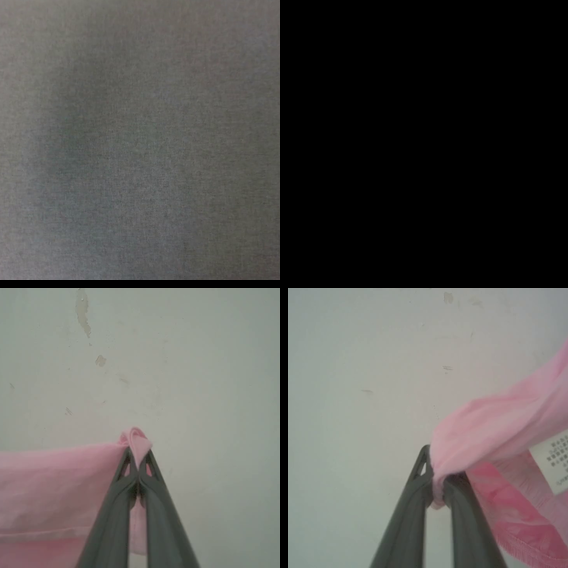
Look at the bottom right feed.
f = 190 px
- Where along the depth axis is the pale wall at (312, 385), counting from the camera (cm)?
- About 27.5 cm.
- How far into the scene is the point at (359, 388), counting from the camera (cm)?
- About 27.9 cm.
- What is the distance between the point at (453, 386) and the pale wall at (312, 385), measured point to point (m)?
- About 0.201 m.
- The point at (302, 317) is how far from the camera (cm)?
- About 27.0 cm.
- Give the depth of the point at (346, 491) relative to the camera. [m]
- About 0.289 m.
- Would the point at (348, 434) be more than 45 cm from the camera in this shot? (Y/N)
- N.
